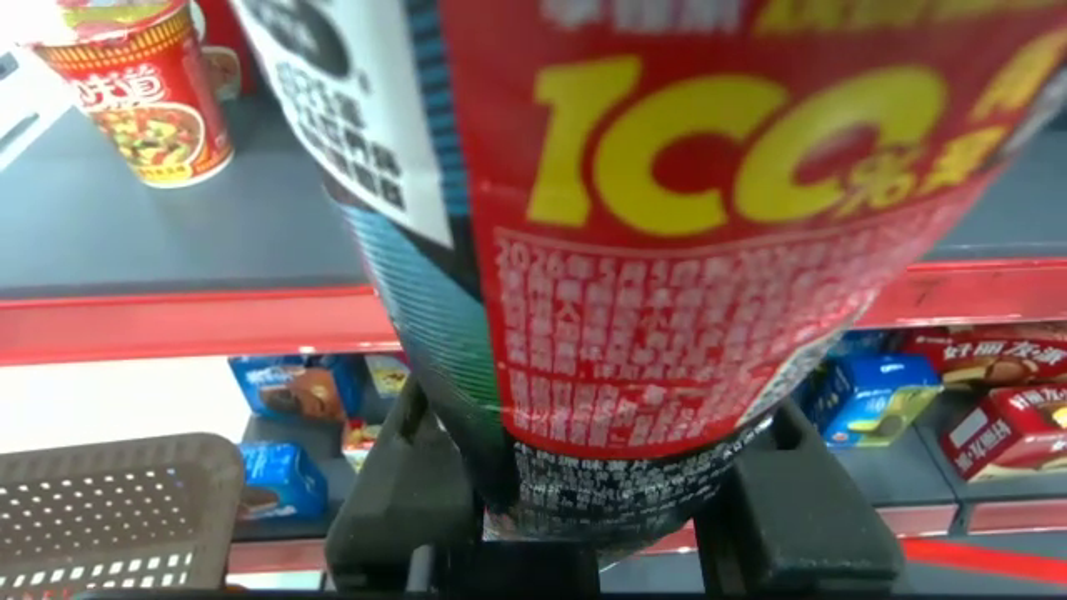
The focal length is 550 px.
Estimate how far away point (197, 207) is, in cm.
31.4
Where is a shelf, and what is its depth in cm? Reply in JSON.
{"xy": [250, 234], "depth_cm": 30.0}
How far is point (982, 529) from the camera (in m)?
0.587
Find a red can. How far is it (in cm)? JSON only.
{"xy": [669, 217], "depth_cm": 3.5}
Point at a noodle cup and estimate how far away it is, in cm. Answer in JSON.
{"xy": [144, 92], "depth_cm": 29.3}
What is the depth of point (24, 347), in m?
0.280
